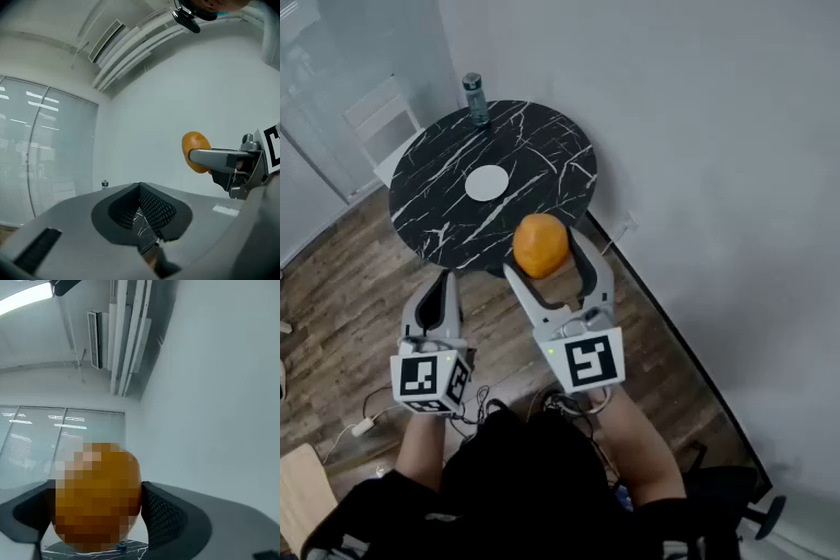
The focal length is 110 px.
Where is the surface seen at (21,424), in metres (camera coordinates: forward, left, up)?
(1.401, 2.183, -0.048)

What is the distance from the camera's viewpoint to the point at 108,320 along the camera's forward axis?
1.276 meters

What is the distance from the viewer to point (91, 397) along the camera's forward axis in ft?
6.933

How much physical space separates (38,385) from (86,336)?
1.609 metres

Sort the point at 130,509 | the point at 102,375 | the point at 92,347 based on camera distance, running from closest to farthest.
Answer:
the point at 130,509
the point at 92,347
the point at 102,375

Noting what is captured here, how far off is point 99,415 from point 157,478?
140.2 cm

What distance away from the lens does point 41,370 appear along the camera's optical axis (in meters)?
2.233

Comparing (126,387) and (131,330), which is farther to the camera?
(126,387)

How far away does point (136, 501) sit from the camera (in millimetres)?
69

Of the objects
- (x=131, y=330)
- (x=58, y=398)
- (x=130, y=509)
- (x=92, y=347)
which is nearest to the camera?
(x=130, y=509)

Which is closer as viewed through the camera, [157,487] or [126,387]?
[157,487]

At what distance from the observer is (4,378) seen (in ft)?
5.851

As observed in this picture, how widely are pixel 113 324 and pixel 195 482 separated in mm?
1811

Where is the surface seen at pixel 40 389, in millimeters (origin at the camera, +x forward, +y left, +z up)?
(1895, 2183, 749)

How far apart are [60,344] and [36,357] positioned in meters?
0.809

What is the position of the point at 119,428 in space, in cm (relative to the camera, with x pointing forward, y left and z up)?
(193.7, 34.8, -14.8)

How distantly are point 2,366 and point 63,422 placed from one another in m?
2.993

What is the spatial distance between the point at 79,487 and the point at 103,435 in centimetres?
183.4

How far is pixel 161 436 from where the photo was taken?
1282 millimetres

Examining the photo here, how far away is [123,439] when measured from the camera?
1.849 meters

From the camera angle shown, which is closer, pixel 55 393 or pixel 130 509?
pixel 130 509

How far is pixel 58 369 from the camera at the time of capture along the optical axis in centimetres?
237.0

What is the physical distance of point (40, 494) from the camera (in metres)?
0.043
